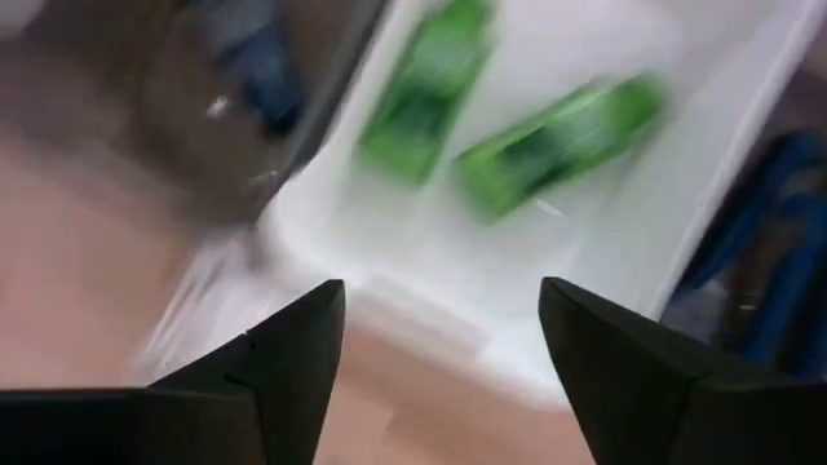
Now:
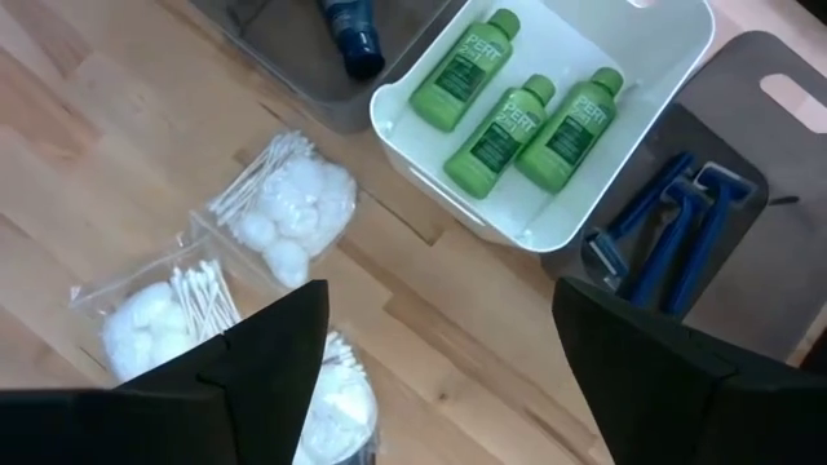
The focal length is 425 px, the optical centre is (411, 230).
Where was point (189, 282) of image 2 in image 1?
hidden
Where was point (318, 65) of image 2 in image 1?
[235, 127]
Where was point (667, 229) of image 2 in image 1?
[784, 261]
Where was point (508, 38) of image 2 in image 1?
[483, 23]
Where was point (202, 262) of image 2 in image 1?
hidden
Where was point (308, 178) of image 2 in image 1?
[246, 298]
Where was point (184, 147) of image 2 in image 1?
[105, 272]
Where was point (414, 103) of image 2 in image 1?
[367, 159]
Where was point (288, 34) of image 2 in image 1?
[188, 93]
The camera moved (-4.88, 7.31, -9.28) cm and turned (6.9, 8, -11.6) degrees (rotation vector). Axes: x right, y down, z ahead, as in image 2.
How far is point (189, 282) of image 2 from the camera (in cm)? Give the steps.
Same point in image 1: hidden, so can't triangulate
Estimated depth ≈ 28.6 cm
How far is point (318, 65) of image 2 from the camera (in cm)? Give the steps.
Same point in image 1: (235, 127)
Lens distortion: small
Corrected for the turn = (235, 127) rotated by (-6.9, -8, 11.6) degrees = (188, 134)
Shift in x = 188 − 318 = -130 px
Pixels from centre = 188 − 411 = -223 px
Depth = (focal length × move right − pixels from centre × move ahead) / shift = (425 × (-4.88) − (-223) × (-9.28)) / (-130) = (-2074 − 2069.44) / (-130) = -4143.44 / (-130) = 31.9 cm
